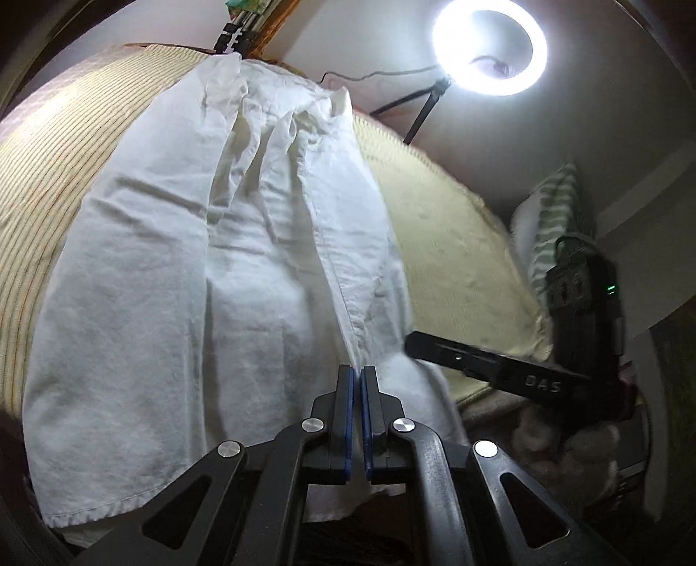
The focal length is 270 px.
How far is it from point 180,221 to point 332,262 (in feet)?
0.33

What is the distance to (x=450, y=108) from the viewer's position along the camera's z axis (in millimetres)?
516

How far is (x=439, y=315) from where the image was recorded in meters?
0.26

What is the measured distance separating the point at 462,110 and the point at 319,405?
74.0 centimetres

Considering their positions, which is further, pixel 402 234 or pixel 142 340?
pixel 402 234

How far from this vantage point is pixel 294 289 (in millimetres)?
154

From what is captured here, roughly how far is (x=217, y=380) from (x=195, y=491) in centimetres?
6.6

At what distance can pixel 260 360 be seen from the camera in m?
0.12

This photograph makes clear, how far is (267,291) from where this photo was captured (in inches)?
5.54

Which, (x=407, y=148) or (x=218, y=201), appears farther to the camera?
(x=407, y=148)

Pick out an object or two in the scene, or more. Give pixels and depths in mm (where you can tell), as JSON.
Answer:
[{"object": "ring light", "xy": [490, 46]}, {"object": "white garment", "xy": [183, 270], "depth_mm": 113}, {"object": "striped pillow", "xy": [553, 218], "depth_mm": 675}, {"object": "striped yellow bedsheet", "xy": [48, 183]}]

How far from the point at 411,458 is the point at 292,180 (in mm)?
206

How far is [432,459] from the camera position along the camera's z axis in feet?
0.20

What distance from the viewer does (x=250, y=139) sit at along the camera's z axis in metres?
0.19

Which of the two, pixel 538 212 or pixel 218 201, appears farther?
pixel 538 212

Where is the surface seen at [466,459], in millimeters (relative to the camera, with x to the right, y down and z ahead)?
(34, 47, 64)

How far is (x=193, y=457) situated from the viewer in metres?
0.09

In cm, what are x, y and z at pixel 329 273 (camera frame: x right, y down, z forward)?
(-1.3, -1.7, 17.1)
